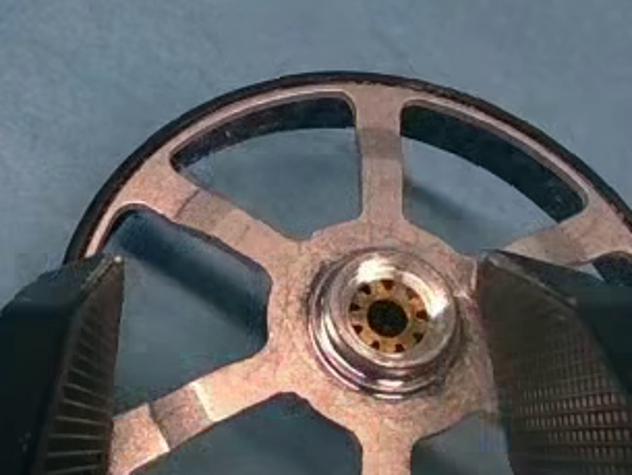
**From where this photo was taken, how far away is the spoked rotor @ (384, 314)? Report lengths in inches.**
~4.2 inches

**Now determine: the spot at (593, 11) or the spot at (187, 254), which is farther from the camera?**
the spot at (593, 11)

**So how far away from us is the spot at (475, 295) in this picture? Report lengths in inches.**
~4.3 inches

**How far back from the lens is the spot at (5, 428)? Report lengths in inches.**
~2.6 inches

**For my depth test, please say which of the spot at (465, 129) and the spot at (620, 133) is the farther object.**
the spot at (620, 133)

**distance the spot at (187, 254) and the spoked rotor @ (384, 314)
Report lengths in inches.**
~1.5 inches

